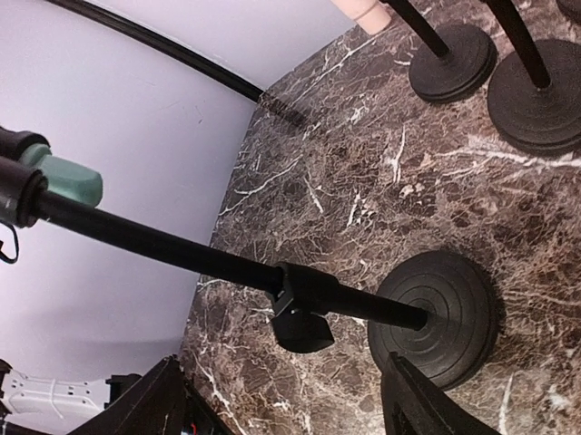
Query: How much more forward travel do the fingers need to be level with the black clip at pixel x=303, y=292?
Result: 4.2 cm
